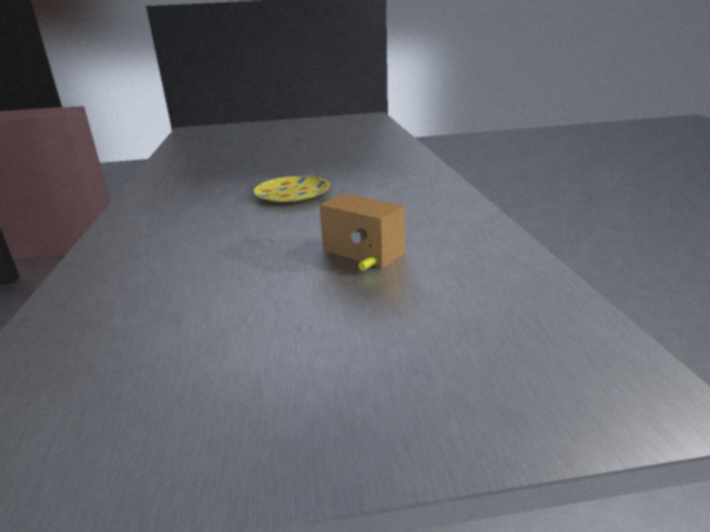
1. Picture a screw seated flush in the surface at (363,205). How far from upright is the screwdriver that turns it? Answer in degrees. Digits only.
0
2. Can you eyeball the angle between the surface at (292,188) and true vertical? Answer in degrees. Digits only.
89
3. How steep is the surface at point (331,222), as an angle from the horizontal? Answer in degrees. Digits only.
90
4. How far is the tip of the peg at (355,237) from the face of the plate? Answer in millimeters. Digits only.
16
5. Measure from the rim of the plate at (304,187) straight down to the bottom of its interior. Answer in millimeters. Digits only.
10
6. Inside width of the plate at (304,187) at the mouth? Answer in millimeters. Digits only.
149
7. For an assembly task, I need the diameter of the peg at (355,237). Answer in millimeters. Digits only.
17
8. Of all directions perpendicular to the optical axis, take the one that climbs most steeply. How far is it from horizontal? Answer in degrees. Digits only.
63
